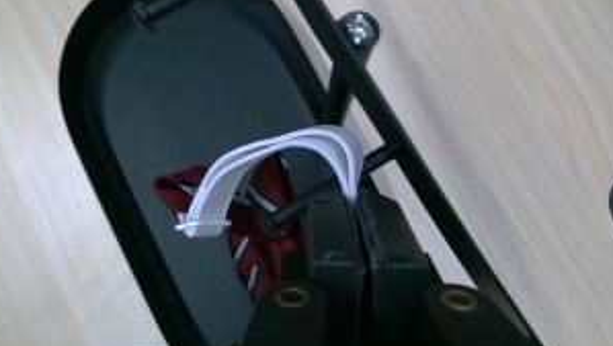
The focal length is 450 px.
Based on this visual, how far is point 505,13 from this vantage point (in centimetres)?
32.2

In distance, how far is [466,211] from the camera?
30.2 cm

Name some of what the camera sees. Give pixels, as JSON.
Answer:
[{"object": "white band", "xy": [226, 181]}]

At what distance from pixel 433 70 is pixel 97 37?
0.23 metres

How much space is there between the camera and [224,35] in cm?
31.1

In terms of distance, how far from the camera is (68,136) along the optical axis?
0.30 metres

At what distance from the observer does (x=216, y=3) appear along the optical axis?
1.028ft

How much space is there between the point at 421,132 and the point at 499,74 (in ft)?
0.23

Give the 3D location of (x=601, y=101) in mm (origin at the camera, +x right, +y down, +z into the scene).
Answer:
(208, -50, 315)

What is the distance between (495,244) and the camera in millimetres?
300

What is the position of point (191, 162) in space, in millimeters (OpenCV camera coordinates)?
(-77, -7, 301)

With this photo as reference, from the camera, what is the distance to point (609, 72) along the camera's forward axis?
31.8 centimetres

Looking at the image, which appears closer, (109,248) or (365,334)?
(365,334)

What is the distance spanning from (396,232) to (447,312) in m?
0.02

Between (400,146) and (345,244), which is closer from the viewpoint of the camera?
(345,244)

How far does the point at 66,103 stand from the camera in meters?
0.30

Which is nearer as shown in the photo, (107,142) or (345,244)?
(345,244)

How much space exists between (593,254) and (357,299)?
295 millimetres
